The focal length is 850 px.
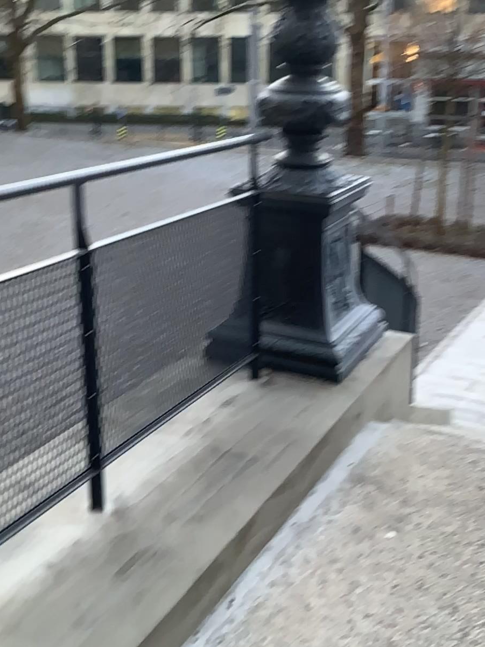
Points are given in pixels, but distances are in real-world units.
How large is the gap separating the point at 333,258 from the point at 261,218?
395 mm

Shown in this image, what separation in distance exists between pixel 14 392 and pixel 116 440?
22.2 inches

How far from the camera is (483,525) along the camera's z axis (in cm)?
281

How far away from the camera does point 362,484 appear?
10.1 feet

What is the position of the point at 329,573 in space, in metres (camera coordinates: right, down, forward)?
(0.26, 0.74, 2.58)

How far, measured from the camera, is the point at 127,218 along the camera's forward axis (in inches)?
103

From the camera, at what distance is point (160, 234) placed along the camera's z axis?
2.77 meters

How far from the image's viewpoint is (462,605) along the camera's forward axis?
2.43 meters

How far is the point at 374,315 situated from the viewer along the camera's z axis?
4.04 meters

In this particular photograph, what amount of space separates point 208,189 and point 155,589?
1.38 meters

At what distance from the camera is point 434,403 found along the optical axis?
13.4 ft

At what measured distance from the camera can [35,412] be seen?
2.31 meters

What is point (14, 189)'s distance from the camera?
210cm

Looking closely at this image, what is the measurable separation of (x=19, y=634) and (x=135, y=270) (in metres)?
1.07

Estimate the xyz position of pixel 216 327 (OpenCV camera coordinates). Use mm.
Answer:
(-97, 13, 3224)

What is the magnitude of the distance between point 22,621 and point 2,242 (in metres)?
0.93

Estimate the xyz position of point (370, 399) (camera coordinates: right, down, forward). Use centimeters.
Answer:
(56, 33, 376)

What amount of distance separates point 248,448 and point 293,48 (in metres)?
1.57
